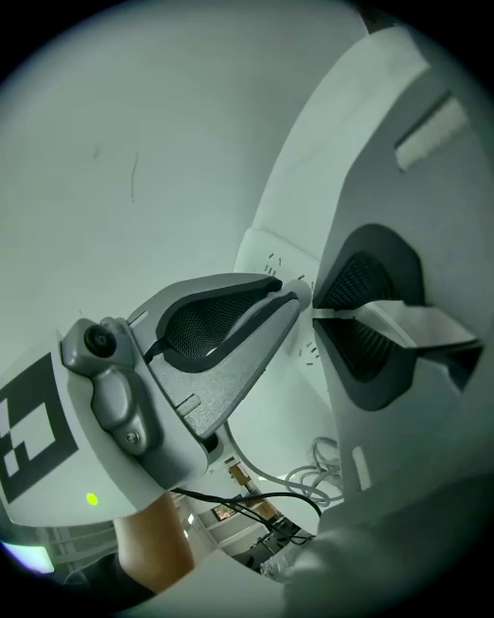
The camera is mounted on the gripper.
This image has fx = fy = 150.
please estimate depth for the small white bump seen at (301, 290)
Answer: ~11.1 cm.
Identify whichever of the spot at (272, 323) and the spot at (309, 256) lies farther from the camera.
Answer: The spot at (309, 256).
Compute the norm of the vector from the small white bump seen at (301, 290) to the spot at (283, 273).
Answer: ~3.1 cm.
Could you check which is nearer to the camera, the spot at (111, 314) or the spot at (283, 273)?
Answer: The spot at (283, 273).
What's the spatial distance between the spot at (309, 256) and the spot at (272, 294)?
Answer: ~5.0 cm.
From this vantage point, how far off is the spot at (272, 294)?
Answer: ~11.6 cm.
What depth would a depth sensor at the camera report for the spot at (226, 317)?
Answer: ~12.2 cm.
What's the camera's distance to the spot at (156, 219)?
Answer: ~14.4 cm.
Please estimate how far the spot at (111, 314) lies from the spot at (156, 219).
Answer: ~14.2 cm.
